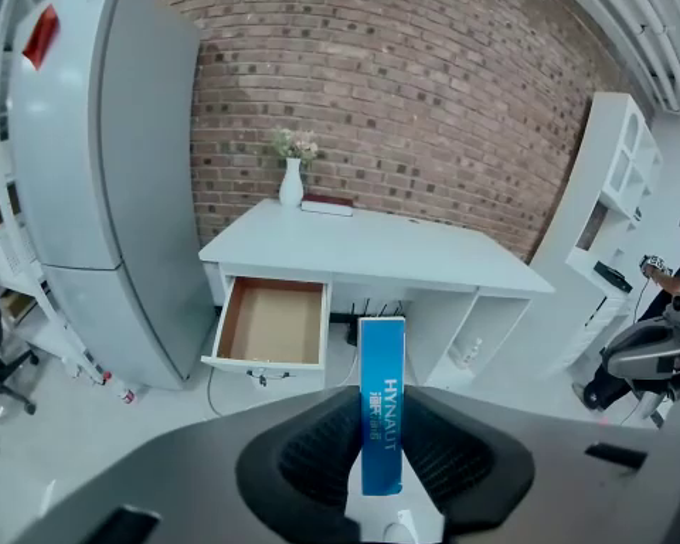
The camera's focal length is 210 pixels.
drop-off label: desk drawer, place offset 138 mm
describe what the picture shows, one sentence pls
A gripper holds a blue HYNAUT box in front of a white desk against a brick wall, with a fridge on the left and a white shelf unit on the right.

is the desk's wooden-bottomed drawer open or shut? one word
Open

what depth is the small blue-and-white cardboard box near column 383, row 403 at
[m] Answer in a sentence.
It's roughly 0.089m from the lens.

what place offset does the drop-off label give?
The label gives a place offset of 138 mm.

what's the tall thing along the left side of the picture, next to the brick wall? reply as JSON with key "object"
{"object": "refrigerator"}

